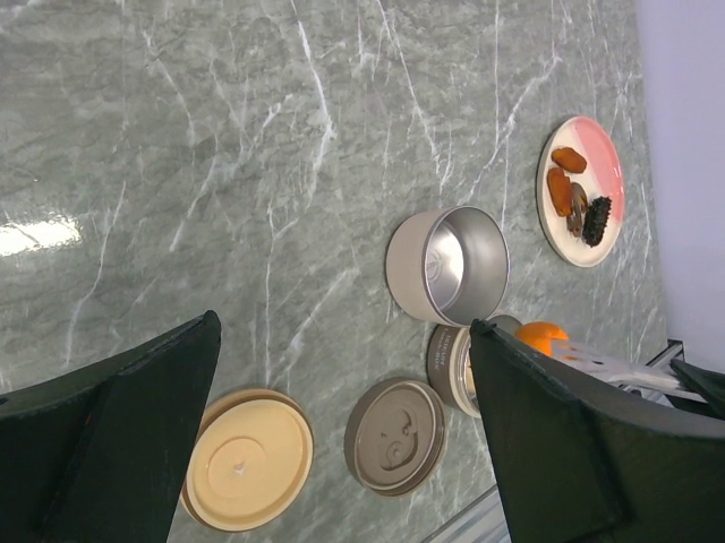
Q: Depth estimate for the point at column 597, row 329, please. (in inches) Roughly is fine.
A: ~26 in
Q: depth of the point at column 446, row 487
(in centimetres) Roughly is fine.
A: ~50 cm
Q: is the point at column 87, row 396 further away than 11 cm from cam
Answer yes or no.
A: no
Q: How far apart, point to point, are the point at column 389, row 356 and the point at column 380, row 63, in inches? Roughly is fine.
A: ~11 in
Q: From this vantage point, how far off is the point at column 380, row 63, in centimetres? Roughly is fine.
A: ~43 cm
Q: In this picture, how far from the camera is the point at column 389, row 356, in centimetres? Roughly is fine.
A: ~45 cm
